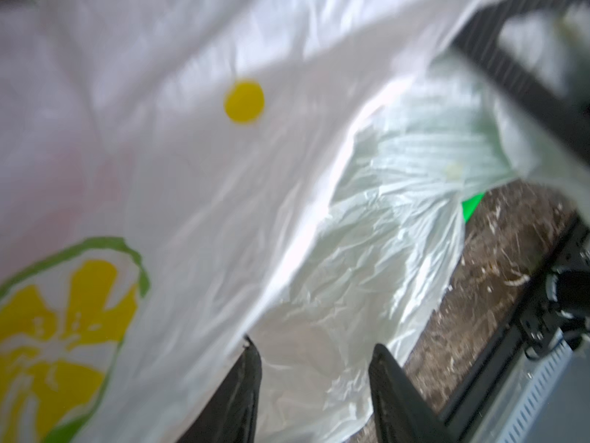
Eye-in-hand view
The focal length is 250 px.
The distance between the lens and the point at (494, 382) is 33.3 cm.
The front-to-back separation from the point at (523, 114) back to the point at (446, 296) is 23.7 cm.
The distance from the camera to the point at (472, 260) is 34.0 cm.
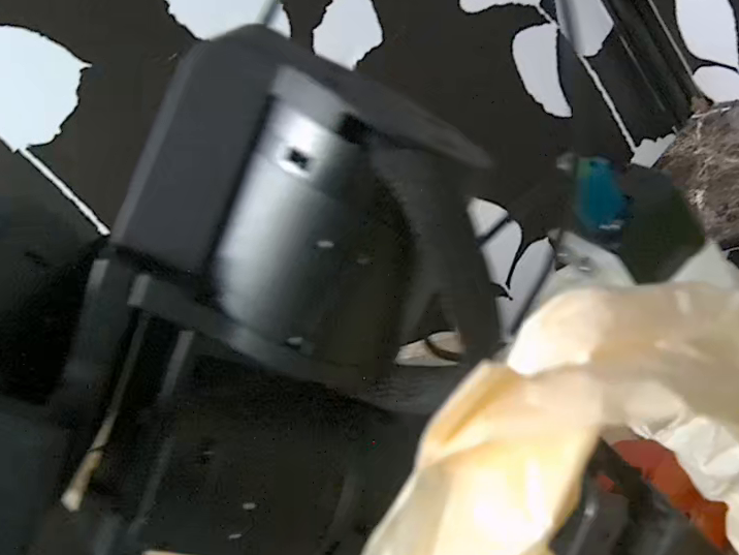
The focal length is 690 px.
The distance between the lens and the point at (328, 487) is 18.3 cm.
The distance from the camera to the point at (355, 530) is 18.7 cm.
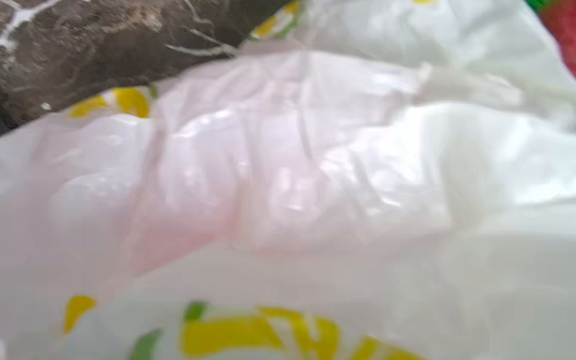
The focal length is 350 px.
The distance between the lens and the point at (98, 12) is 26.2 cm.
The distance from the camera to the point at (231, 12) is 27.0 cm.
